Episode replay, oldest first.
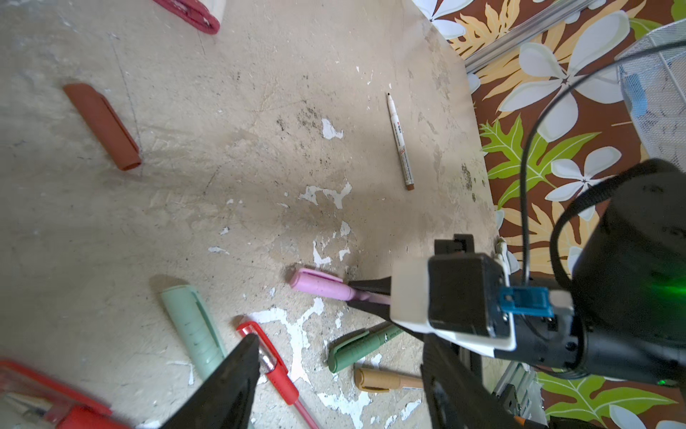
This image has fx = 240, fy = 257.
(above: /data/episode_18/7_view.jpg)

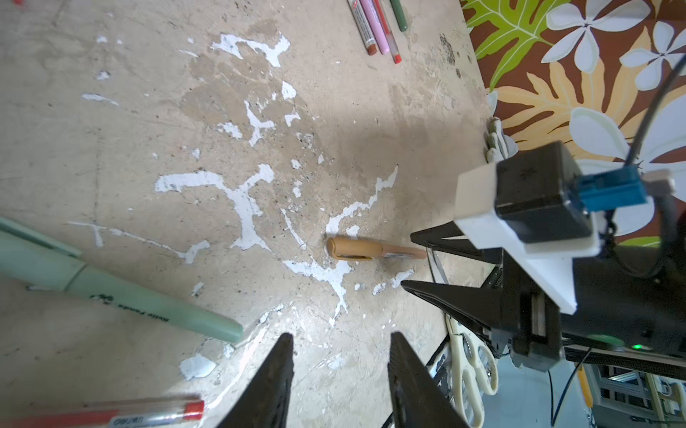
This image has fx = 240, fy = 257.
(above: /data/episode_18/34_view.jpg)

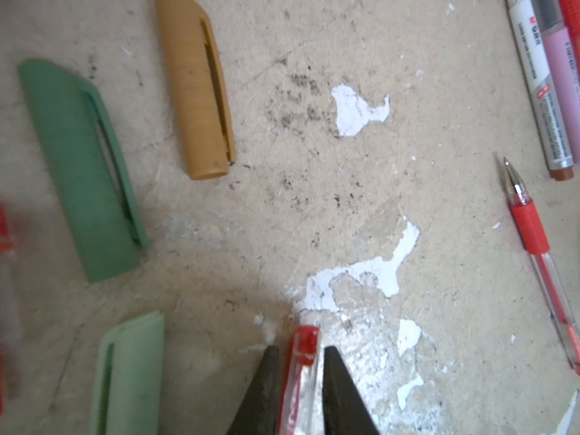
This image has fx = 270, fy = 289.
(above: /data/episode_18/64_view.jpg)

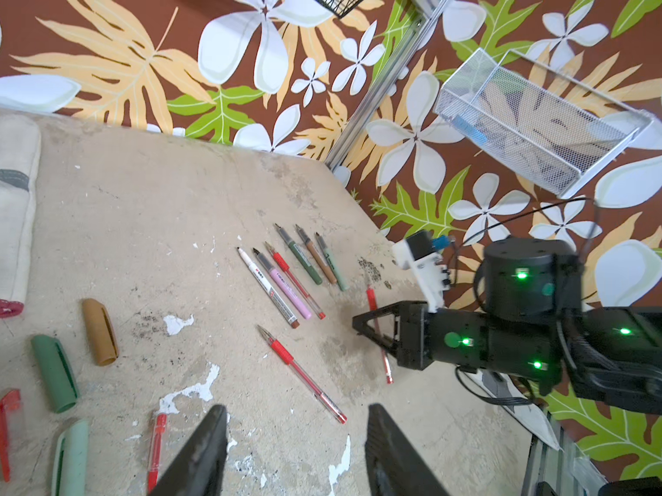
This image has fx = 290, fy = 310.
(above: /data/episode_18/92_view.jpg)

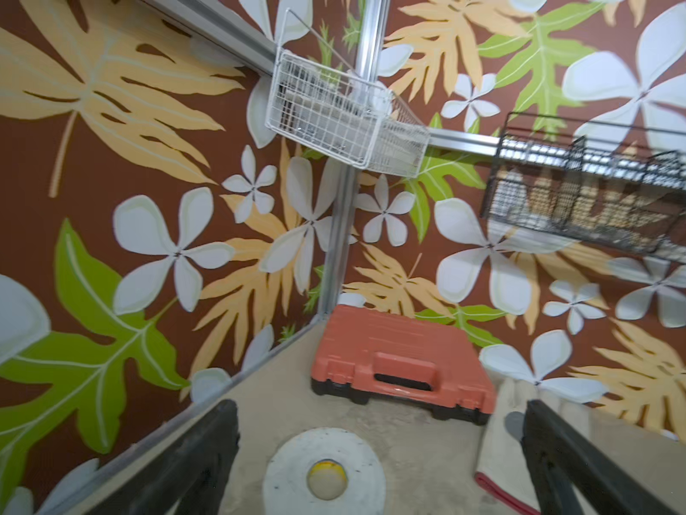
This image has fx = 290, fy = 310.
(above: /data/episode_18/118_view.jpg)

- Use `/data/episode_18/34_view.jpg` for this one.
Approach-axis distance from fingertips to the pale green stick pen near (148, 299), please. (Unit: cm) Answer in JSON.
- {"result_cm": 2.4}
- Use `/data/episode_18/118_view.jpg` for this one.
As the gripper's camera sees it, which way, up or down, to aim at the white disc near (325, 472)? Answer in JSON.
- {"result": "down"}
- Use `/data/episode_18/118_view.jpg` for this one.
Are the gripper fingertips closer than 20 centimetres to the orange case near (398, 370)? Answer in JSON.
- {"result": false}
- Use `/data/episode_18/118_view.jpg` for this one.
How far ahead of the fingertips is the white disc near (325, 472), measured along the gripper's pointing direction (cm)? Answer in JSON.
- {"result_cm": 11.0}
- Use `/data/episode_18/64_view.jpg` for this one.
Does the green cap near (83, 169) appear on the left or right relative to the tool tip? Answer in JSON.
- {"result": "left"}
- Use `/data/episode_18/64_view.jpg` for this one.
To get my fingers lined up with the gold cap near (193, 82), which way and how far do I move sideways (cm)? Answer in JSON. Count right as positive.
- {"right_cm": -3.3}
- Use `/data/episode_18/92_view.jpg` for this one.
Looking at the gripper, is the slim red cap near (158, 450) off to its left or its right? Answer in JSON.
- {"result": "left"}
